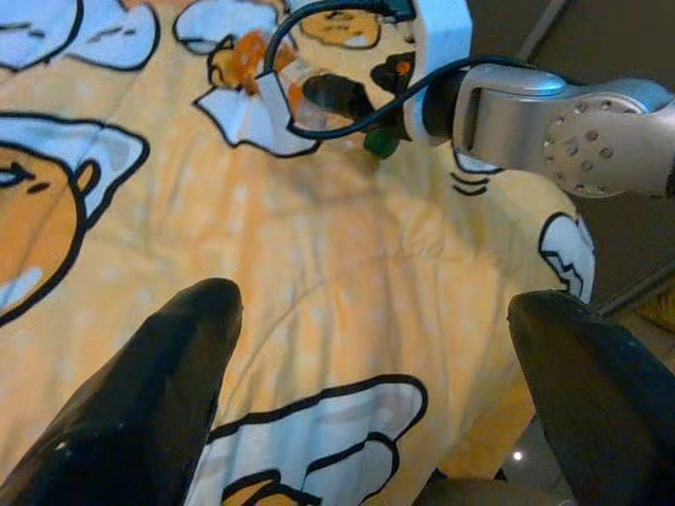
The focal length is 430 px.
how far apart the spot at pixel (579, 91) and the spot at pixel (64, 320)
(in cm) Round it. Format: JSON -> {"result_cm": 30}
Which object has the greater depth, the spot at pixel (373, 364) or the spot at pixel (205, 481)? Format: JSON -> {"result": "spot at pixel (373, 364)"}
How far back from the lens is the spot at pixel (579, 91) (cm)? Round it. Format: JSON -> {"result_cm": 23}
Which of these is closer to the viewer: the spot at pixel (411, 99) or the spot at pixel (64, 320)? Format: JSON -> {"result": "spot at pixel (64, 320)"}
How much distance separates the camera from the spot at pixel (410, 372) (cm)? Round it. Format: JSON -> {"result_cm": 29}
If you stretched a string from the spot at pixel (313, 238) straight to the spot at pixel (411, 99), how long would it be (cm)? Round it. Format: JSON -> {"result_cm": 12}
Tell me the distance from the camera to the spot at pixel (313, 238). (in cm) Round it. Format: JSON -> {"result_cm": 30}
